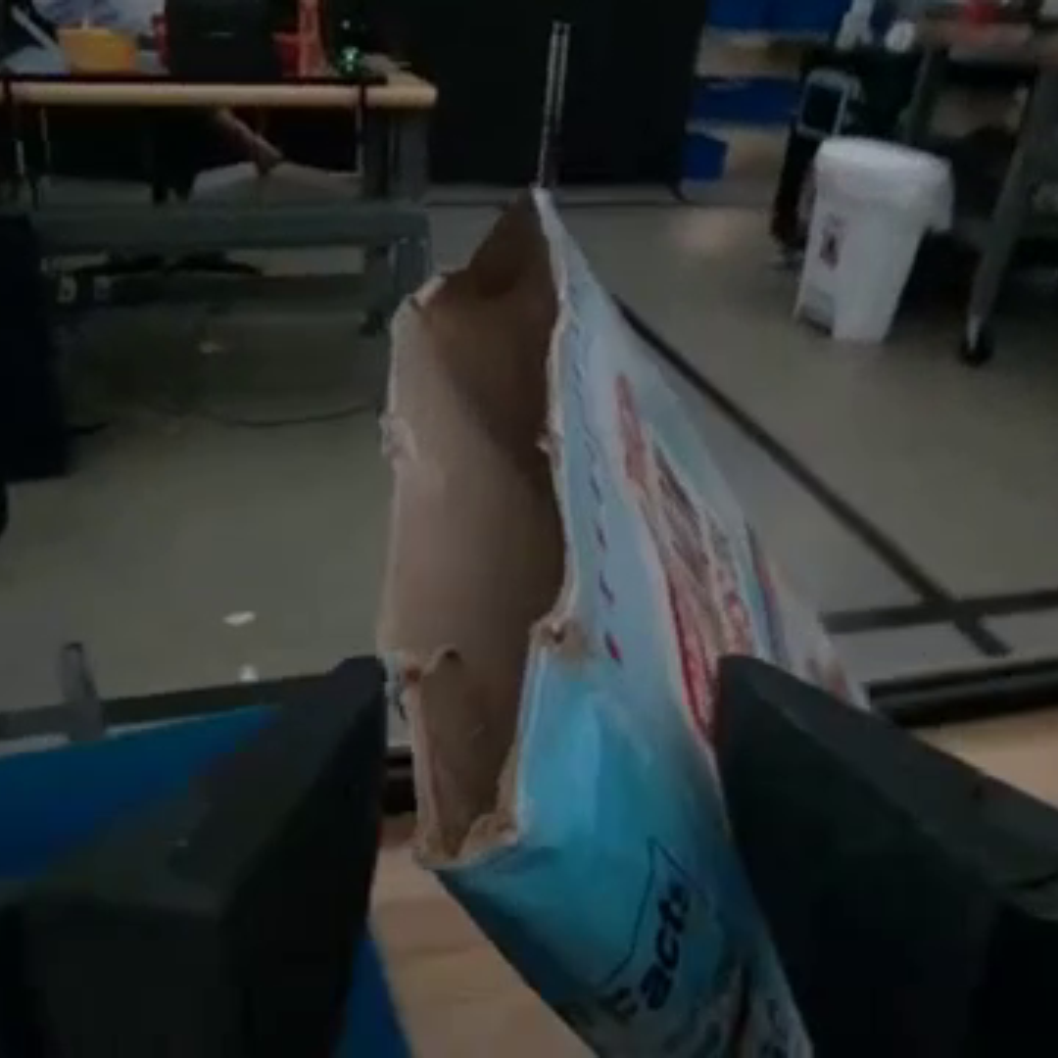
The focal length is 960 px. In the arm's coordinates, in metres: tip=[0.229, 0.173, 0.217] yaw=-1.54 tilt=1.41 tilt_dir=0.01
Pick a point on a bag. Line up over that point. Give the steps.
Bag: pixel (556, 677)
Where the gripper would land: (564, 703)
Gap right in the image ≈ -0.003 m
Gap up in the image ≈ -0.014 m, ignoring height (the point only appears above the landing spot because of the viewpoint)
Image right, in the arm's axes = (cos(yaw), sin(yaw)) = (cos(-1.54), sin(-1.54)) = (0.031, -1.000)
Image up, in the arm's axes = (-sin(yaw), cos(yaw)) = (1.000, 0.031)
Move = gap right × image right + gap up × image up = -0.003 × (0.031, -1.000) + (-0.014) × (1.000, 0.031) = (-0.014, 0.003) m
New position = tip + move = (0.229, 0.173) + (-0.014, 0.003) = (0.215, 0.176) m
Length of the move = √((-0.014)² + 0.003²) = 0.014 m
Lined up before the move (within 0.02 m)? 0.014 < 0.02, so yes
